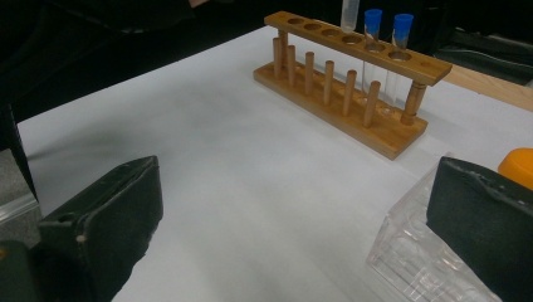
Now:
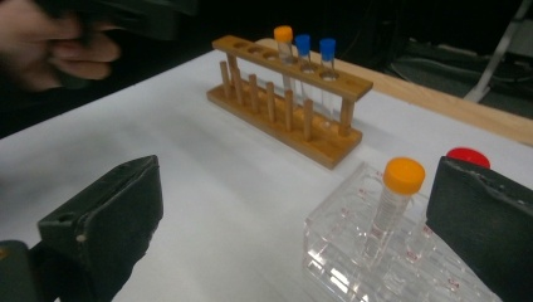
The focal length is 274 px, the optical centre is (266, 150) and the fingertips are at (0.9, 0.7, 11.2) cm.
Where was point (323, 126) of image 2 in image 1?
[382, 112]
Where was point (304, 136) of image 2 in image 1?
[364, 122]
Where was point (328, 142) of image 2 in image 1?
[390, 130]
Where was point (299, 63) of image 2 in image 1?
[364, 42]
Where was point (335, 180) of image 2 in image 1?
[398, 171]
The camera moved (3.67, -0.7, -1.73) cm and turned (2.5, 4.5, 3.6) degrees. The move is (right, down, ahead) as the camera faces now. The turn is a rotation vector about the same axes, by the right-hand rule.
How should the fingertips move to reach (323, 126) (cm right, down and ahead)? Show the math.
Same point in image 1: (382, 112)
Lens distortion: small
With the camera's turn undone = (382, 112) rotated by (-2.5, -4.5, -3.6) degrees = (355, 119)
Parallax in x = 355 − 323 = 32 px
Pixels from centre = 355 − 266 = 89 px
Depth = (focal length × move right − pixels from centre × move ahead) ÷ parallax = (274 × 3.67 − 89 × (-1.73)) ÷ 32 = (1005.58 − (-153.97)) ÷ 32 = 1159.55 ÷ 32 = 36.2 cm
Right of the camera = (x − centre x) × depth ÷ focal length = (323 − 266) × 36.2 ÷ 274 = 7.5 cm
Down from the camera = (y − centre y) × depth ÷ focal length = (126 − 150) × 36.2 ÷ 274 = -3.2 cm
Offset = (right, down, depth) − fingertips = (7.5, -3.2, 36.2) − (0.9, 0.7, 11.2) = (6.6, -3.9, 25.0) cm
Would the fingertips close on that exact spot? no
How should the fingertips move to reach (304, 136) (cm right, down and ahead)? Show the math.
Same point in image 1: (364, 122)
Lens distortion: small
With the camera's turn undone = (364, 122) rotated by (-2.5, -4.5, -3.6) degrees = (339, 129)
Parallax in x = 339 − 304 = 35 px
Pixels from centre = 339 − 266 = 73 px
Depth = (focal length × move right − pixels from centre × move ahead) ÷ parallax = (274 × 3.67 − 73 × (-1.73)) ÷ 35 = (1005.58 − (-126.29)) ÷ 35 = 1131.87 ÷ 35 = 32.3 cm
Right of the camera = (x − centre x) × depth ÷ focal length = (304 − 266) × 32.3 ÷ 274 = 4.5 cm
Down from the camera = (y − centre y) × depth ÷ focal length = (136 − 150) × 32.3 ÷ 274 = -1.7 cm
Offset = (right, down, depth) − fingertips = (4.5, -1.7, 32.3) − (0.9, 0.7, 11.2) = (3.6, -2.4, 21.1) cm
Would the fingertips close on that exact spot? no
